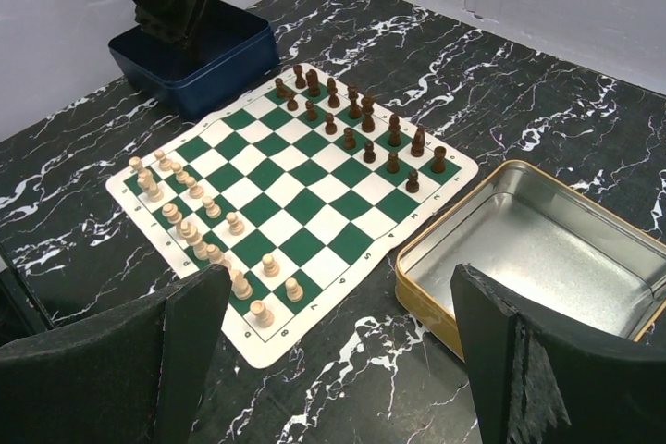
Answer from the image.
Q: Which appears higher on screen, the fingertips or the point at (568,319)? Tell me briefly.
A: The fingertips are higher in the picture.
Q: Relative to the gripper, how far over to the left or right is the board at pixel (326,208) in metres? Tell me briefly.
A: Looks like 0.025 metres to the left.
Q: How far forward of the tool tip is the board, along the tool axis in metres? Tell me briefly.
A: About 0.225 metres.
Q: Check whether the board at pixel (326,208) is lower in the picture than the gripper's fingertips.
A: No.
